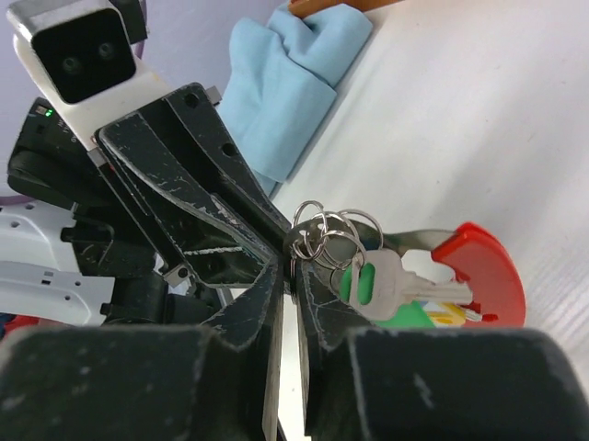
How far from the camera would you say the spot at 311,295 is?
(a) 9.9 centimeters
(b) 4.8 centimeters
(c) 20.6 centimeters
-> a
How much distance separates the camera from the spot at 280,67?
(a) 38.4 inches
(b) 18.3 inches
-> b
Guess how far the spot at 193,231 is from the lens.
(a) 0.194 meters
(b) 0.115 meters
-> a
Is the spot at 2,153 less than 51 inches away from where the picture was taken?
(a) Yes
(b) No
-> a
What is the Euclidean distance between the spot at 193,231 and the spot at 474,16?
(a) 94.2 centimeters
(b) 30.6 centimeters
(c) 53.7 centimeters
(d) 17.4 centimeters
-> b
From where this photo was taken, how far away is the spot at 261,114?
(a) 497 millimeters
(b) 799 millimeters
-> a
